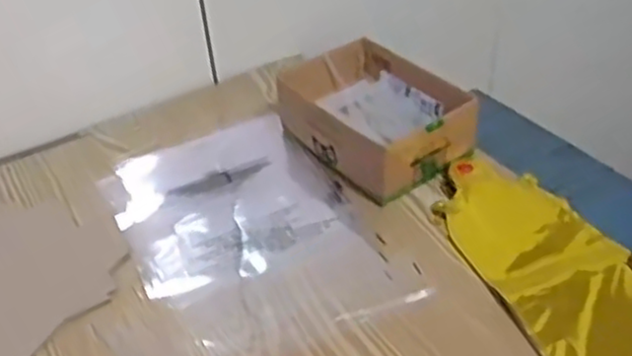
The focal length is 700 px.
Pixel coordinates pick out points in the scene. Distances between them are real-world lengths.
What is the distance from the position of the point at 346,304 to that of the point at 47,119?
0.433 metres

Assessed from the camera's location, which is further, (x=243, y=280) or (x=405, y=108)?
(x=405, y=108)

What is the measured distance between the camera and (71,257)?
65.8 centimetres

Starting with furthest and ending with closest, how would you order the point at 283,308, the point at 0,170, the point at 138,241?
the point at 0,170 > the point at 138,241 > the point at 283,308

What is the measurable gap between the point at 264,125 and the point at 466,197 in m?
0.241

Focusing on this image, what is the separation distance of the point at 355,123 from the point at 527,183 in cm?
19.1

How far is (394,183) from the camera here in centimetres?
67.8

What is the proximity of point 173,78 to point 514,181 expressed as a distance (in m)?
0.423

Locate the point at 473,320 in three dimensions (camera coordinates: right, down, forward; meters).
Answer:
(0.128, 0.117, 0.578)

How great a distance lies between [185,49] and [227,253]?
1.057ft

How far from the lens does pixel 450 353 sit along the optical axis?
55.5 centimetres

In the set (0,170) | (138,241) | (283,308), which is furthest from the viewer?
(0,170)

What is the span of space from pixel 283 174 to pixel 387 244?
0.475ft

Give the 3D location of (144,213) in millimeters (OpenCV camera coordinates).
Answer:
(-174, 36, 693)

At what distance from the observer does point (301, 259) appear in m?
0.639

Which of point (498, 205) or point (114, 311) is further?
point (498, 205)

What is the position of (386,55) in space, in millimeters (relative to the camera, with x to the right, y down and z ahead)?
(77, -135, 785)

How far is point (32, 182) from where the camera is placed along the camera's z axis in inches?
29.60

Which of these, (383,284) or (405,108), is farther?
(405,108)

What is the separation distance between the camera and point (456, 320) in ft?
1.901

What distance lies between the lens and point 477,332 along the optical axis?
568 millimetres

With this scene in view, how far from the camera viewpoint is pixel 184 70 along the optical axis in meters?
0.865

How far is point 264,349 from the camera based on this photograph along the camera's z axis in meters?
0.565
